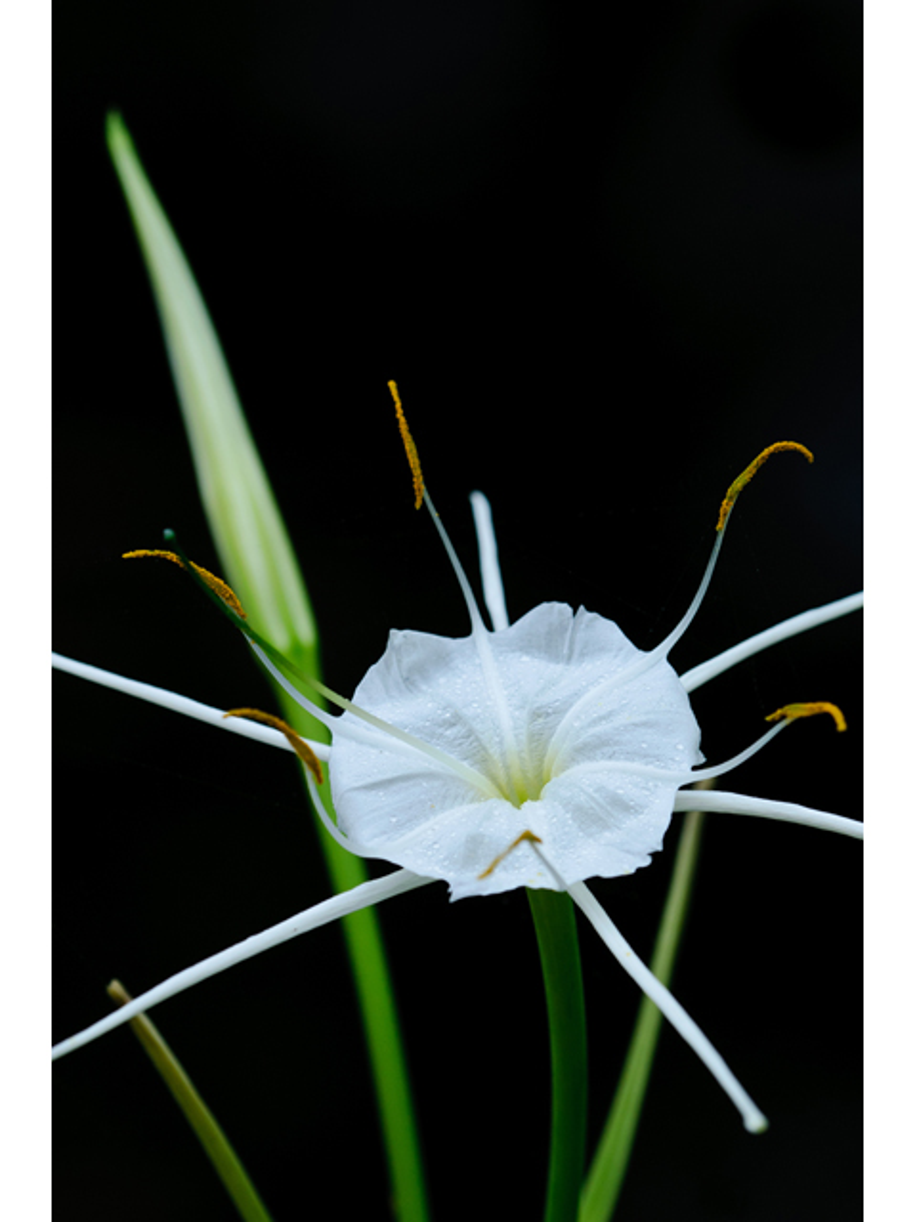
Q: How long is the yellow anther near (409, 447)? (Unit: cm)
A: 2.2 cm
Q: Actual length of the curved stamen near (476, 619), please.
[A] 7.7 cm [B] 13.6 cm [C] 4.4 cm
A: [A]
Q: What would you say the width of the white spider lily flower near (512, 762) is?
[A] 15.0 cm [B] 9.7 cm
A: [A]
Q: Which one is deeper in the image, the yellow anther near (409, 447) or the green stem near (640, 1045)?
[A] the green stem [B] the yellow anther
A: [A]
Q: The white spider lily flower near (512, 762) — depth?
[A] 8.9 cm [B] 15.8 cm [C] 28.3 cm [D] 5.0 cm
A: [C]
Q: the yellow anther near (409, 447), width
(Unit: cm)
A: 0.2 cm
